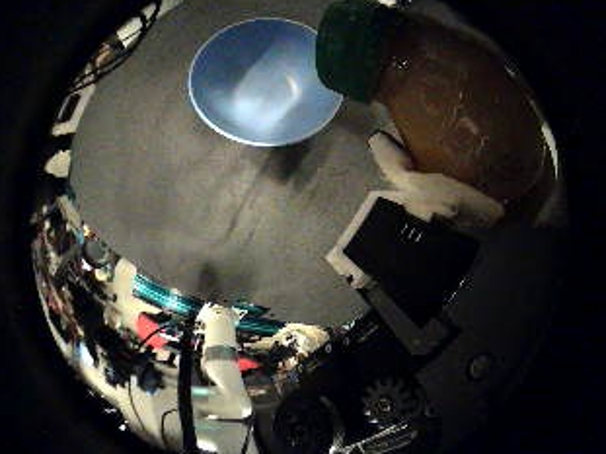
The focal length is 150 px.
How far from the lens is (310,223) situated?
251 mm

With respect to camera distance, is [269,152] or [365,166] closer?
[269,152]

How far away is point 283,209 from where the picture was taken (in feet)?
0.748

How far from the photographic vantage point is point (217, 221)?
0.203m

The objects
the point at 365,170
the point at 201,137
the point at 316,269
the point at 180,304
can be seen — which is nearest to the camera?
the point at 201,137

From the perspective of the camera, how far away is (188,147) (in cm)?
15.2

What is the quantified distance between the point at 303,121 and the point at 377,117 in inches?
6.78

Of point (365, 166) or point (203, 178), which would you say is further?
point (365, 166)

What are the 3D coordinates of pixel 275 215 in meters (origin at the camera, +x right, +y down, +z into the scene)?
(-0.042, -0.018, 0.228)

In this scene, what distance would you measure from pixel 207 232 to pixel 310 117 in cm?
21.0

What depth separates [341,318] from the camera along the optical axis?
413 mm

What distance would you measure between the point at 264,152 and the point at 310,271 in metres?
0.229

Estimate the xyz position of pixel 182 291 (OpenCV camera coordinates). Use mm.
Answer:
(-237, 128, 227)

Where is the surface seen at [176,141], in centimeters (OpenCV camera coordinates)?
(-17.2, -11.6, 14.2)

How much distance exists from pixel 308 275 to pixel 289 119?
0.268m

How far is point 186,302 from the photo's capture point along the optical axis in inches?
15.63

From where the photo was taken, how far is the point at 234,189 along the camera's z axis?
0.195 meters

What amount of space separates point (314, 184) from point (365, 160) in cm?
10.2

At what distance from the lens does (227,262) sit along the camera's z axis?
233 mm

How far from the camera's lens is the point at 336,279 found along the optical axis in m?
0.324

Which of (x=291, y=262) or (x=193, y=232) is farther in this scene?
(x=291, y=262)

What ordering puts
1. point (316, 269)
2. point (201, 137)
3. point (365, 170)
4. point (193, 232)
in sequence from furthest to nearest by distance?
point (316, 269), point (365, 170), point (193, 232), point (201, 137)

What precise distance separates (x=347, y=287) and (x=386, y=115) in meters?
0.384
